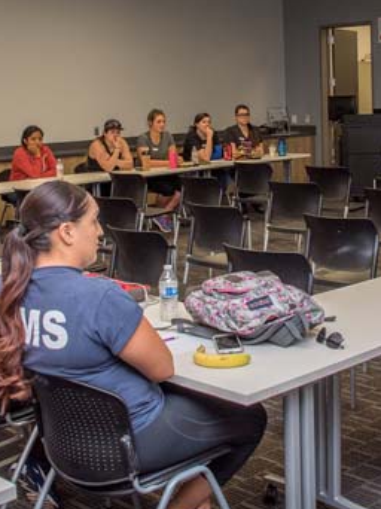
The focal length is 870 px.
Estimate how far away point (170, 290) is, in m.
3.19
